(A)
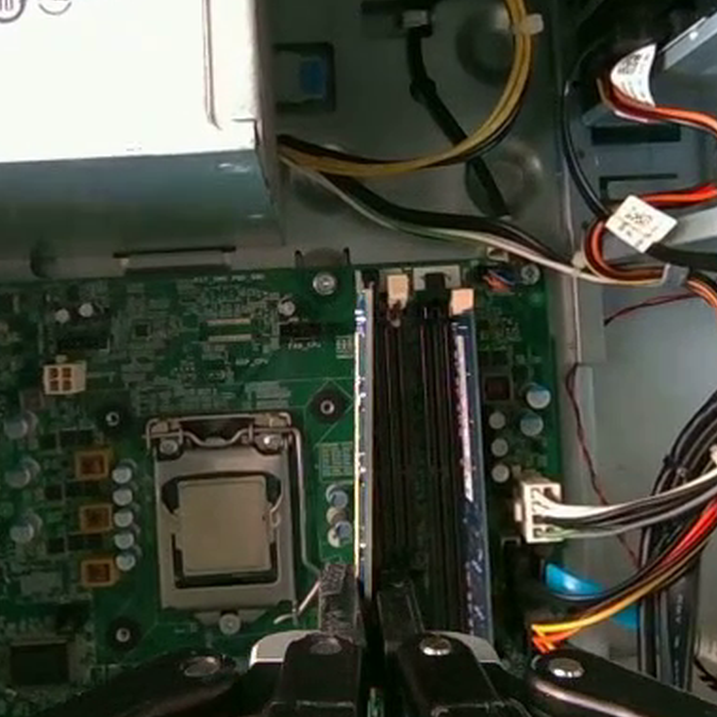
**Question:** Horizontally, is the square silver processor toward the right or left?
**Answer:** Left.

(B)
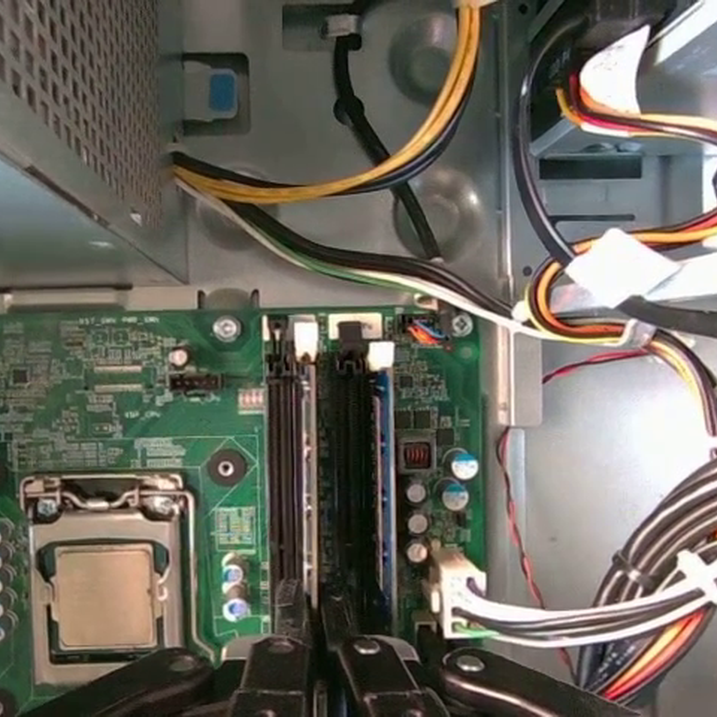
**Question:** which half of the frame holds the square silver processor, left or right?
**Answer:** Left.

